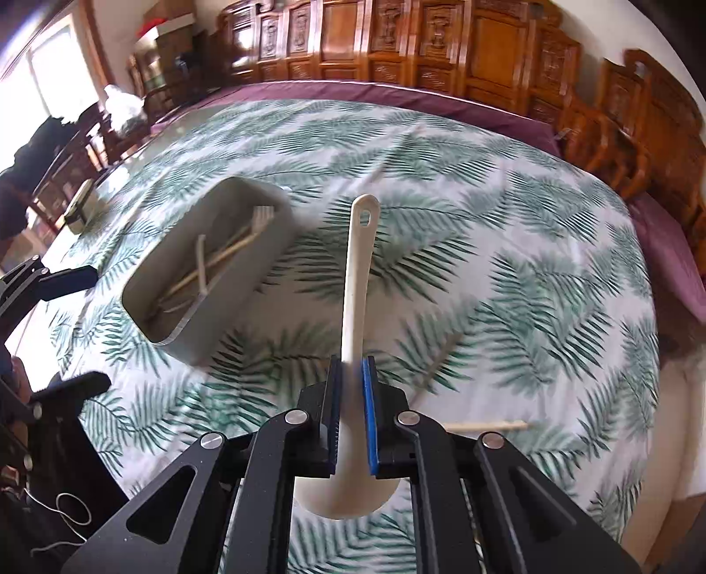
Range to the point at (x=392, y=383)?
Approx. 21.5cm

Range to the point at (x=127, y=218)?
Approx. 37.6cm

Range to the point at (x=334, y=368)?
Approx. 11.1cm

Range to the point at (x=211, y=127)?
Approx. 54.9cm

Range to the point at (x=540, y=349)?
Approx. 21.4cm

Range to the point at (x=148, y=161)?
Approx. 51.3cm

